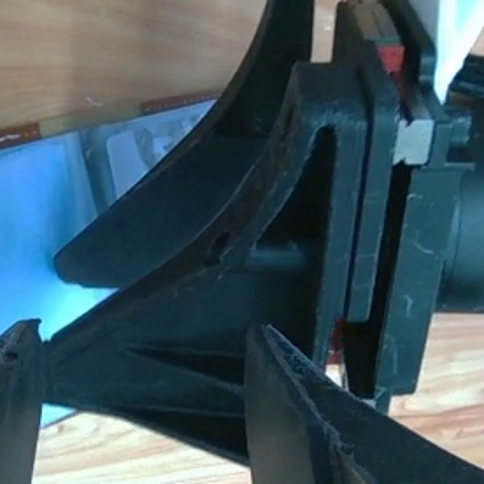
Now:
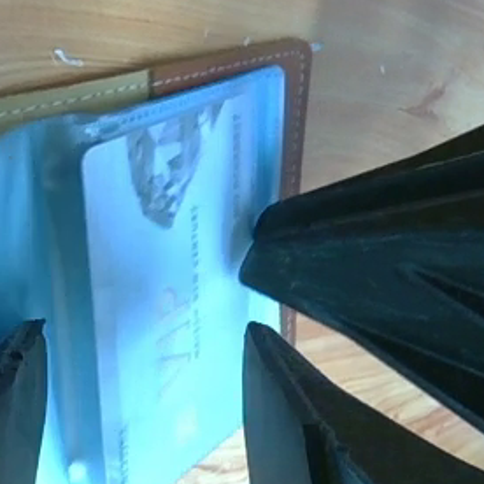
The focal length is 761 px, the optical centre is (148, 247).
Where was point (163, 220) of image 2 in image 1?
hidden
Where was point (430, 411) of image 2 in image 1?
[444, 408]
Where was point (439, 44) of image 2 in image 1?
hidden
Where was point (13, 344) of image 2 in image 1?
on the gripper
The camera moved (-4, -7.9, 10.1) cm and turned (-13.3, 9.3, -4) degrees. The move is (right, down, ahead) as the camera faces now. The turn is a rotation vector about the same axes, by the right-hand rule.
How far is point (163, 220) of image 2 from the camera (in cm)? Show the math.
Match in image 1: hidden, so can't triangulate
Depth ~ 15.7 cm
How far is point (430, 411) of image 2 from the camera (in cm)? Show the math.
Match in image 1: (444, 408)
Lens distortion: small
Without the rotation = (444, 408) rotated by (13.3, -9.3, 4) degrees = (299, 240)
Shift in y = 240 - 411 = -171 px
Pixels from centre = 240 - 247 = -7 px
Depth = (focal length * move down - pixels from centre * move ahead) / shift = (761 * (-7.9) - (-7) * 10.1) / (-171) = (-6011.9 - (-70.7)) / (-171) = -5941.2 / (-171) = 34.7 cm
